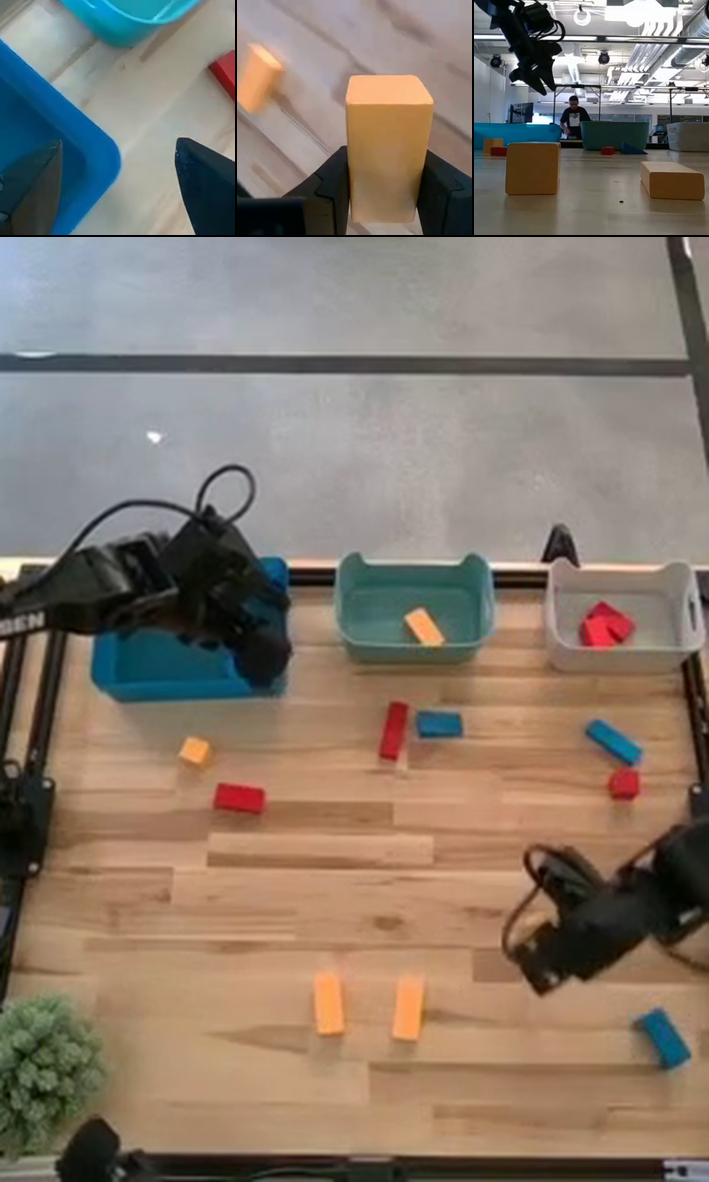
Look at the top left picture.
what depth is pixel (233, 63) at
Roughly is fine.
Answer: Close to 286 millimeters.
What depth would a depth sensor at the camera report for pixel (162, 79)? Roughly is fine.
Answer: The depth is 285 millimeters.
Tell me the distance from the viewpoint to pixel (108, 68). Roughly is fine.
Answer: 276 millimeters, roughly.
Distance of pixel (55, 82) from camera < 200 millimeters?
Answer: Nope.
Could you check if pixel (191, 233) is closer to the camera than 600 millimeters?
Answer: Yep.
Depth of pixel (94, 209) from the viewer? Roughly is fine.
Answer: 252 millimeters, roughly.
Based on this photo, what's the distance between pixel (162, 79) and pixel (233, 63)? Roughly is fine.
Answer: Looks like 66 millimeters.
